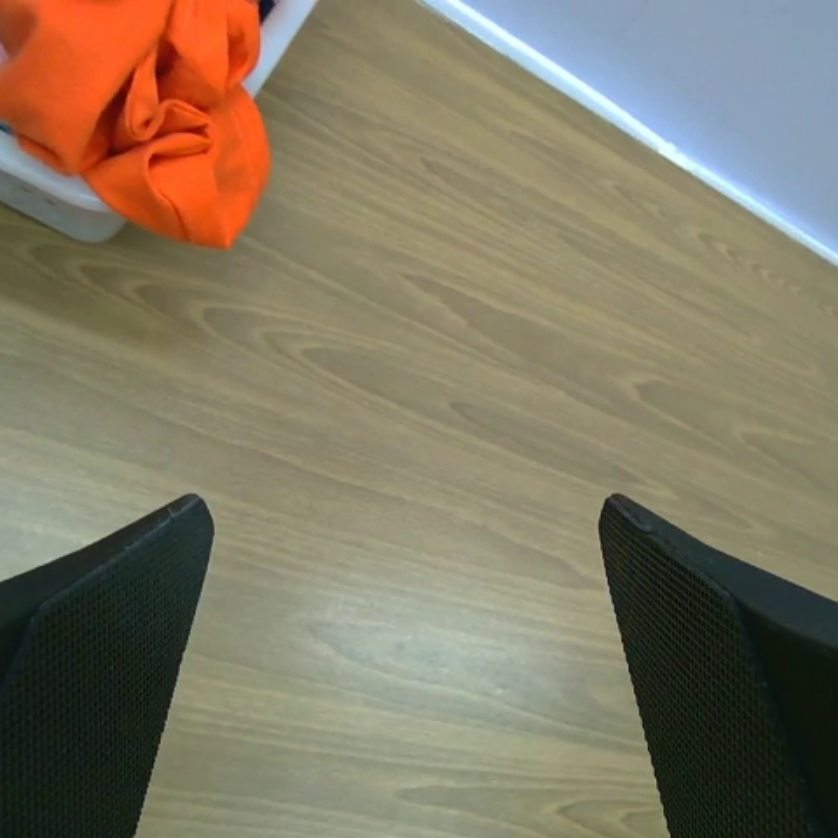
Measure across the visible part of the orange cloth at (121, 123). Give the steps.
Actual span ≈ 9.4 cm
Edge pixels: (4, 123), (261, 123)
Apparent span = 261 − 4 = 257 px
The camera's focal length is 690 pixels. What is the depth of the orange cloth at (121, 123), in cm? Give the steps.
Depth = focal length × actual span ÷ apparent span = 690 × 9.4 ÷ 257 = 25.2 cm
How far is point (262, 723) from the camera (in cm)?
32.2
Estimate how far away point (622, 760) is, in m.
0.40
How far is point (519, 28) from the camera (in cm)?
54.4
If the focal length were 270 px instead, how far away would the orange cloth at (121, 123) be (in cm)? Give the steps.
Depth = focal length × actual span ÷ apparent span = 270 × 9.4 ÷ 257 = 9.9 cm
